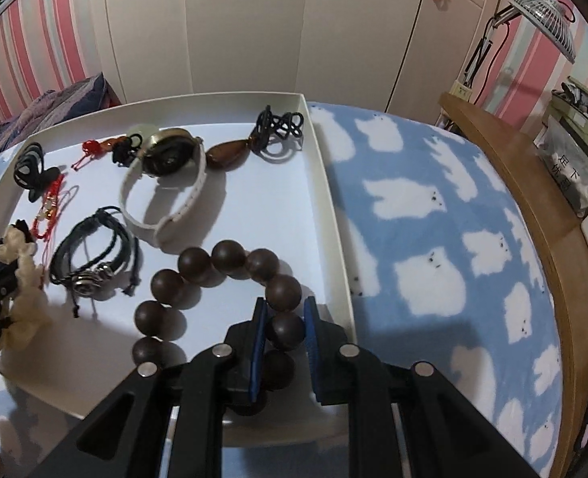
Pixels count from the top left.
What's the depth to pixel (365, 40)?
66.1 centimetres.

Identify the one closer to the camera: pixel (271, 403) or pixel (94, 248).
Pixel (271, 403).

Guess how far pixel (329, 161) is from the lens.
19.5 centimetres.

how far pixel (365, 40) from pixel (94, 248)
99.2 centimetres.

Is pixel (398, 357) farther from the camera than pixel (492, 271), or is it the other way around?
Pixel (492, 271).

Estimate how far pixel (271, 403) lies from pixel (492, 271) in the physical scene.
20.0 centimetres.

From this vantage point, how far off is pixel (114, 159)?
16.3 centimetres.

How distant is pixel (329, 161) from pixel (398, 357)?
15.4 centimetres.

